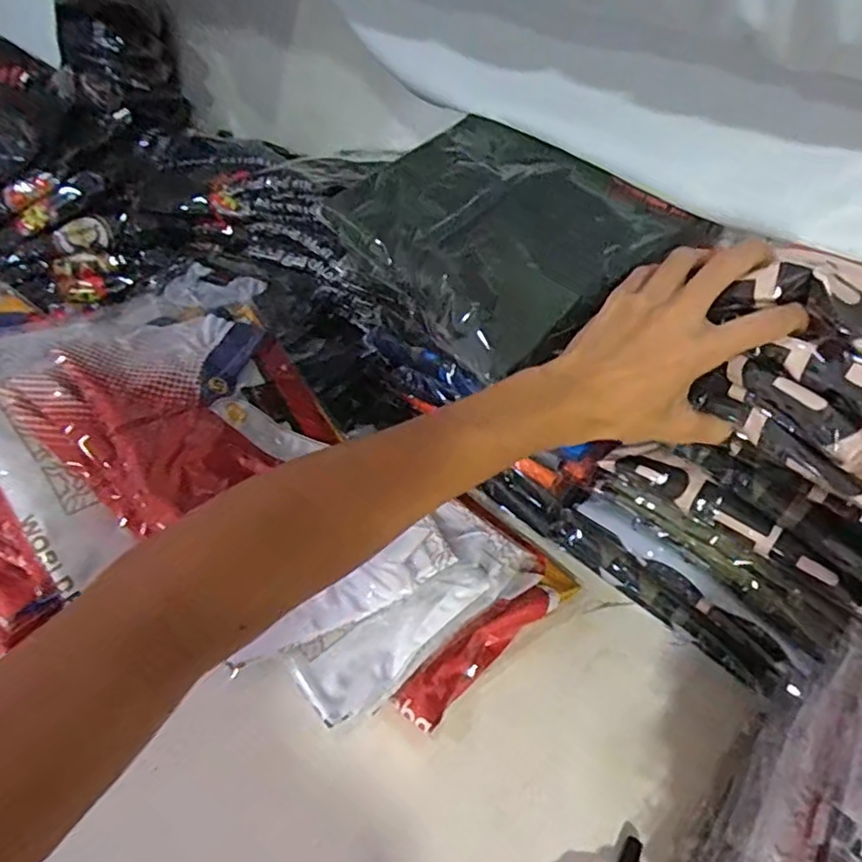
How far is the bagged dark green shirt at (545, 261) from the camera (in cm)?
45.5
